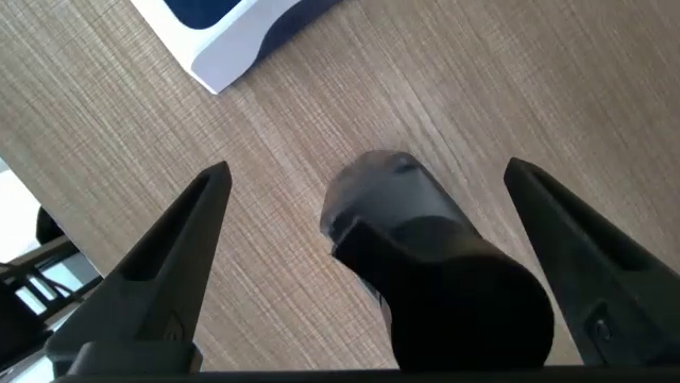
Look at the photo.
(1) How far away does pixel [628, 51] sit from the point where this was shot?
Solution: 190 mm
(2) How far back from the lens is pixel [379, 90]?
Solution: 190 mm
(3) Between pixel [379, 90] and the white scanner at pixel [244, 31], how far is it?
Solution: 80 mm
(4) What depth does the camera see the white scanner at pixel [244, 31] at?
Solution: 138 mm
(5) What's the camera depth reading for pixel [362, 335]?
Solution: 203 mm
